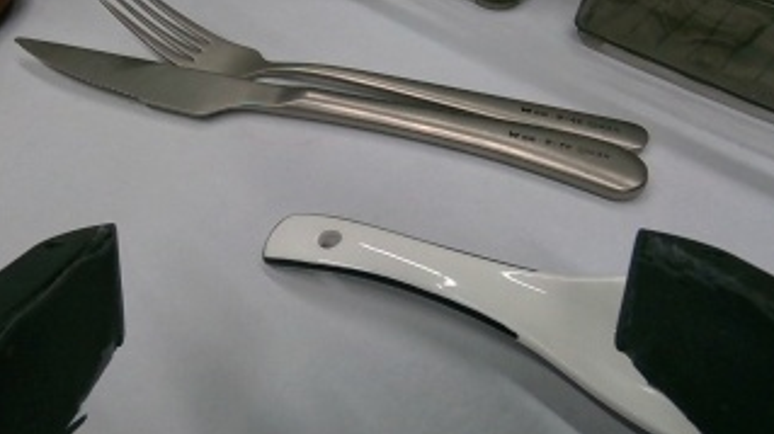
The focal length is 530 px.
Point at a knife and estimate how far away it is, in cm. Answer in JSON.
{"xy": [578, 161], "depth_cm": 15.2}
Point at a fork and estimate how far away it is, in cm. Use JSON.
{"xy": [166, 30], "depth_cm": 21.5}
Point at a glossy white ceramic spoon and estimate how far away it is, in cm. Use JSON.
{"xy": [556, 309], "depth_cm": 12.2}
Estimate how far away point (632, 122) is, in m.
0.166
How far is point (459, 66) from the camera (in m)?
0.188
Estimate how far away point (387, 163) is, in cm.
16.3
